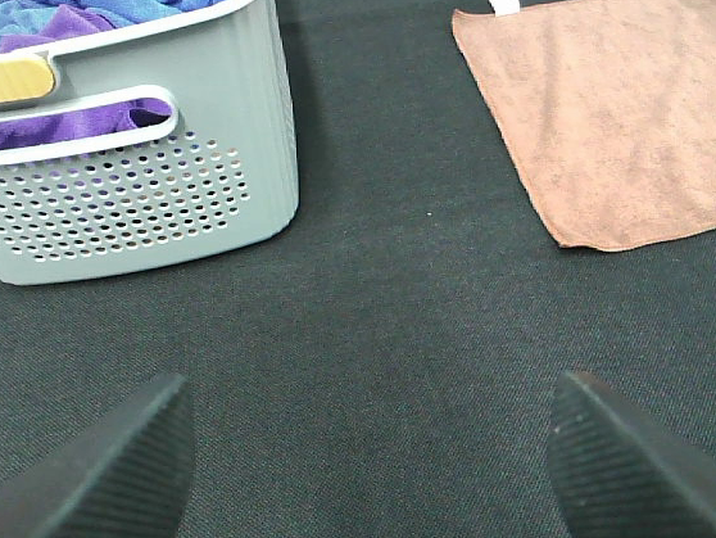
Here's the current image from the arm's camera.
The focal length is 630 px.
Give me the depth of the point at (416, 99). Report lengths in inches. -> 22.6 in
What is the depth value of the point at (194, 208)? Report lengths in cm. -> 42.4 cm
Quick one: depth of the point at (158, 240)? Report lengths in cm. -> 43.9 cm
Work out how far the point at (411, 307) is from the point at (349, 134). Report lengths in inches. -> 7.5 in
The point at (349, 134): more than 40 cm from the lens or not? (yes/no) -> Yes
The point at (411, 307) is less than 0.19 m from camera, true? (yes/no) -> No
